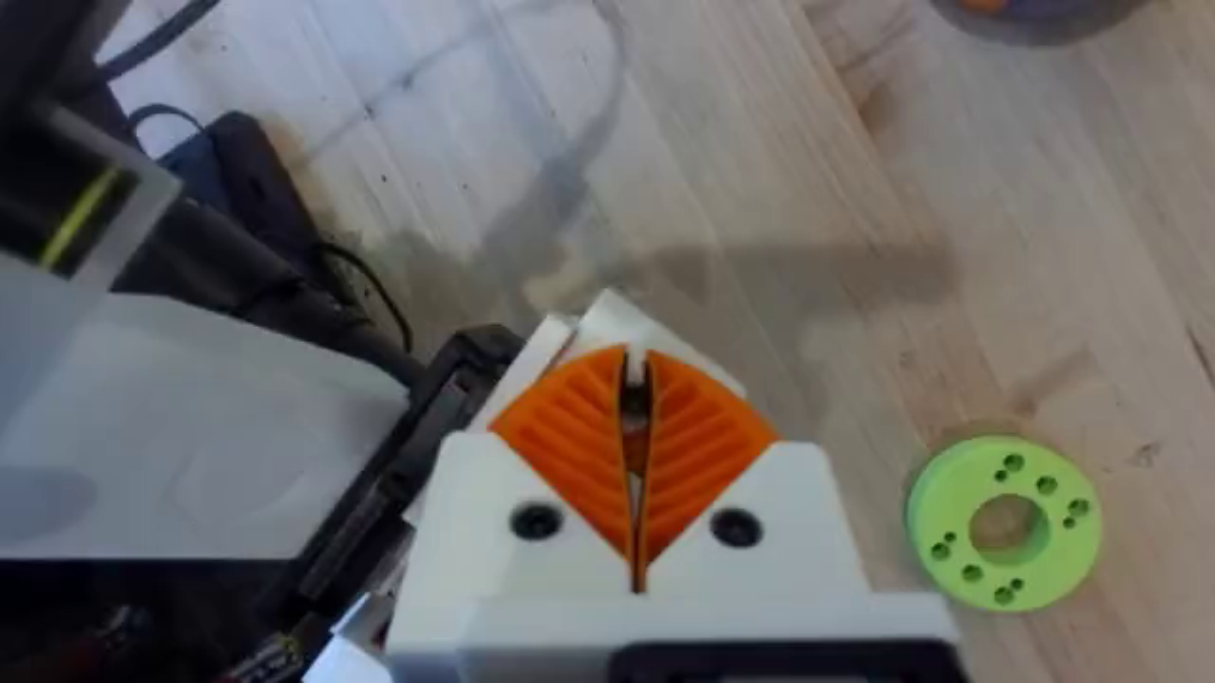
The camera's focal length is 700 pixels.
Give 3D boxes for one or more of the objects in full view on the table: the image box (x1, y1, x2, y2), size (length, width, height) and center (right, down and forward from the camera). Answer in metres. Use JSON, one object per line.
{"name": "lime green plastic ring", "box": [906, 436, 1103, 613], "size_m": [0.092, 0.086, 0.020], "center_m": [0.199, 0.092, 0.354]}

